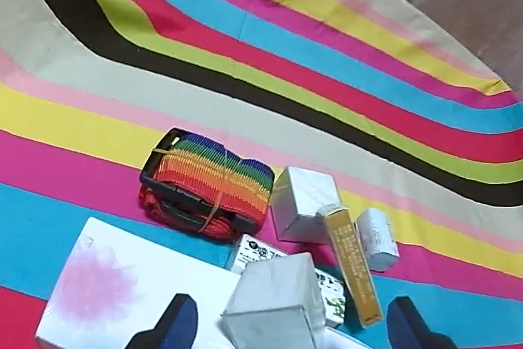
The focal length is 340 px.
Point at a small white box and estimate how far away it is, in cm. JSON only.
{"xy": [305, 202], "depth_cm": 23.1}
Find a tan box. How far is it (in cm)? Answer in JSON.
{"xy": [353, 269], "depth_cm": 20.4}
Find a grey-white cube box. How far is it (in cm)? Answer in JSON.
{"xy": [277, 324], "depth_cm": 13.3}
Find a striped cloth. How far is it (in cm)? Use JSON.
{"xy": [10, 207], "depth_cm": 15.3}
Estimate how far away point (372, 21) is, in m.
0.516
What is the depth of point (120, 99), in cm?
25.0
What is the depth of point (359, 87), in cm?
49.5
